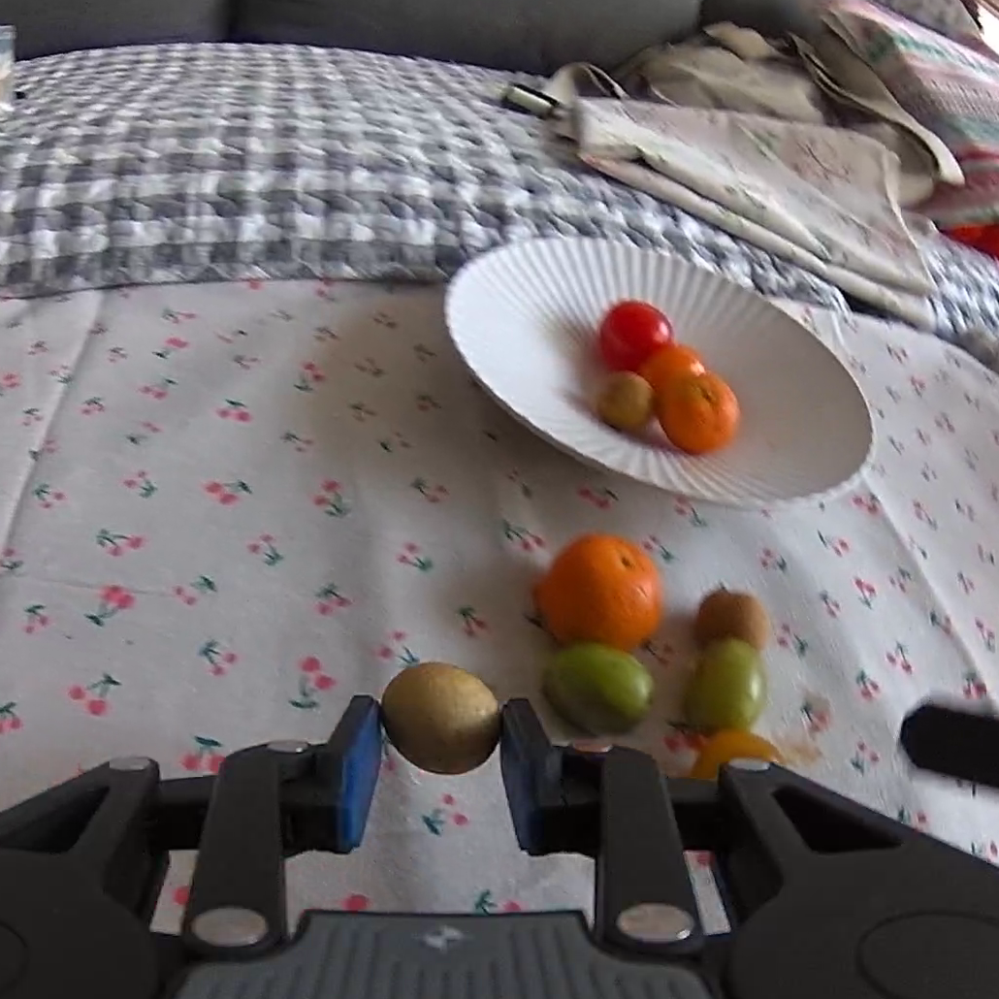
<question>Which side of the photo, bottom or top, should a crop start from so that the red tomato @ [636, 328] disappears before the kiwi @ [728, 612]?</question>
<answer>top</answer>
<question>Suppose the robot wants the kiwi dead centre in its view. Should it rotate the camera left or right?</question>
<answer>right</answer>
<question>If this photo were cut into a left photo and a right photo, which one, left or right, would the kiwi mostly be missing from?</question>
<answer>left</answer>
